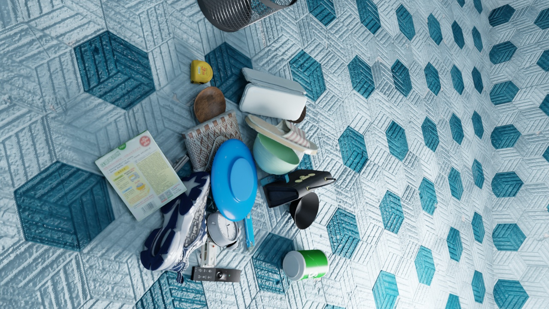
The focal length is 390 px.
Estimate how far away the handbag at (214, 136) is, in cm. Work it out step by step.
Opposite edges: (188, 154), (239, 130)
Physical size parallel to the image plane ≈ 15.4 cm
Size in the image = √((239 − 188)² + (154 − 130)²) = 56 px
Distance from the camera = focal length × physical size ÷ size in the image = 390 × 15.4 ÷ 56 = 107.2 cm
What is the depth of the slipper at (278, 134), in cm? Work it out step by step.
Opposite edges: (248, 115), (318, 149)
Physical size parallel to the image plane ≈ 24.0 cm
Size in the image = √((318 − 248)² + (149 − 115)²) = 78 px
Distance from the camera = focal length × physical size ÷ size in the image = 390 × 24.0 ÷ 78 = 120.0 cm
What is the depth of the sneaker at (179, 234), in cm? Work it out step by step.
Opposite edges: (205, 171), (158, 270)
Physical size parallel to the image plane ≈ 26.9 cm
Size in the image = √((205 − 158)² + (270 − 171)²) = 110 px
Distance from the camera = focal length × physical size ÷ size in the image = 390 × 26.9 ÷ 110 = 95.4 cm
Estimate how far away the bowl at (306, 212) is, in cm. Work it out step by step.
Opposite edges: (291, 216), (319, 201)
Physical size parallel to the image plane ≈ 10.0 cm
Size in the image = √((319 − 291)² + (216 − 201)²) = 32 px
Distance from the camera = focal length × physical size ÷ size in the image = 390 × 10.0 ÷ 32 = 121.9 cm
